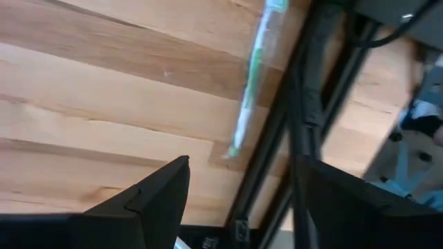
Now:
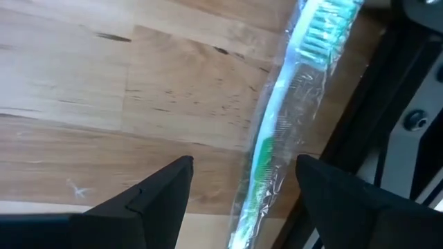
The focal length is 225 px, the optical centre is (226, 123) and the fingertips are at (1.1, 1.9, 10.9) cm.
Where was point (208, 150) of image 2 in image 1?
[229, 56]
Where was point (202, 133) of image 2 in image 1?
[228, 46]
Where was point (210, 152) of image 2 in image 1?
[230, 57]
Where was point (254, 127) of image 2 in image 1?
[251, 45]
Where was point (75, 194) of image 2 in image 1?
[164, 74]
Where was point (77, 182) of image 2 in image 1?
[167, 68]
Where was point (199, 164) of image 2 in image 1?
[224, 64]
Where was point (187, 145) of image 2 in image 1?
[220, 52]
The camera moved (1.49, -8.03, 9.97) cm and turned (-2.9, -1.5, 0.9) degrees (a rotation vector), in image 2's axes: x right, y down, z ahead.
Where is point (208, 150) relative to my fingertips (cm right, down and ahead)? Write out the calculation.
Same point in image 1: (229, 56)
Lens distortion: small
Corrected for the turn = (229, 56) rotated by (2.9, 1.5, -0.9) degrees = (234, 43)
Shift in y = 43 - 150 = -107 px
Pixels from centre = 43 - 123 = -80 px
Depth = (focal length · move down - pixels from centre · move ahead) / shift = (225 · (-8.03) - (-80) · 9.97) / (-107) = (-1806.75 - (-797.6)) / (-107) = -1009.15 / (-107) = 9.4 cm
Right of the camera = (x - centre x) · depth / focal length = (208 - 226) · 9.4 / 225 = -0.8 cm
Down from the camera = (y - centre y) · depth / focal length = (150 - 123) · 9.4 / 225 = 1.1 cm
From the fingertips = (right, down, depth) - fingertips = (-0.8, 1.1, 9.4) - (1.1, 1.9, 10.9) = (-1.9, -0.8, -1.5) cm
Would closing now pinch that exact spot? maybe
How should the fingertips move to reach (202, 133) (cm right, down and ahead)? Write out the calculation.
Same point in image 1: (228, 46)
Lens distortion: small
Corrected for the turn = (228, 46) rotated by (2.9, 1.5, -0.9) degrees = (233, 33)
Shift in y = 33 - 133 = -100 px
Pixels from centre = 33 - 123 = -90 px
Depth = (focal length · move down - pixels from centre · move ahead) / shift = (225 · (-8.03) - (-90) · 9.97) / (-100) = (-1806.75 - (-897.3)) / (-100) = -909.45 / (-100) = 9.1 cm
Right of the camera = (x - centre x) · depth / focal length = (202 - 226) · 9.1 / 225 = -1.0 cm
Down from the camera = (y - centre y) · depth / focal length = (133 - 123) · 9.1 / 225 = 0.4 cm
From the fingertips = (right, down, depth) - fingertips = (-1.0, 0.4, 9.1) - (1.1, 1.9, 10.9) = (-2.1, -1.5, -1.8) cm
Would closing now pinch that exact spot? no
